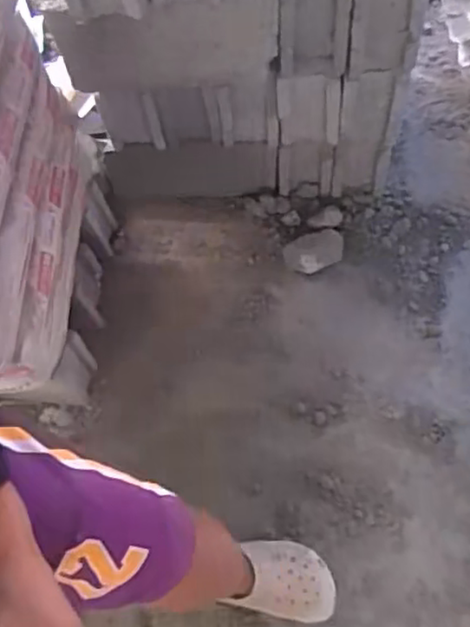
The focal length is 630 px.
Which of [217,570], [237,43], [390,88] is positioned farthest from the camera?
[390,88]

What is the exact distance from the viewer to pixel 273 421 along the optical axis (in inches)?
53.73

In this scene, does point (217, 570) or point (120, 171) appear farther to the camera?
point (120, 171)

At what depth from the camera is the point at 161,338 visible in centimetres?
147.1

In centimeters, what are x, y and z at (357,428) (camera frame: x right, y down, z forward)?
(24.6, 22.2, 134.7)

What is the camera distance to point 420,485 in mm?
1304

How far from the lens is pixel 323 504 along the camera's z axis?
4.310 feet

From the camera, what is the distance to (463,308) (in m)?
1.470

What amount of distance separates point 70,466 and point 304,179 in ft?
3.683

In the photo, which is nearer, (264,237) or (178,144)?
(178,144)

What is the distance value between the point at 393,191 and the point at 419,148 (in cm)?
20.4

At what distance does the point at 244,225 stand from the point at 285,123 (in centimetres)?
31.6

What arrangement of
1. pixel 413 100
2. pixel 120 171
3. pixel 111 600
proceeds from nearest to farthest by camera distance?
pixel 111 600, pixel 120 171, pixel 413 100

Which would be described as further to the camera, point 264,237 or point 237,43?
point 264,237

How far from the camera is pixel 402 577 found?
1.250 meters

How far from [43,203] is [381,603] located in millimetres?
936

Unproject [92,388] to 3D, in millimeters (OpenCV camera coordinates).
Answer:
(-316, 154, 1412)

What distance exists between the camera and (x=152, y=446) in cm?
136.6

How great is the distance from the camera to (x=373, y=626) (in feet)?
4.021

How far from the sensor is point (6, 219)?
95.6 centimetres

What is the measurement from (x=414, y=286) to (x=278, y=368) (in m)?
0.393

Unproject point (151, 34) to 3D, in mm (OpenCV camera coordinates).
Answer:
(-149, -500, 1055)

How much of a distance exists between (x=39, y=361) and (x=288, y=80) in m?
0.713
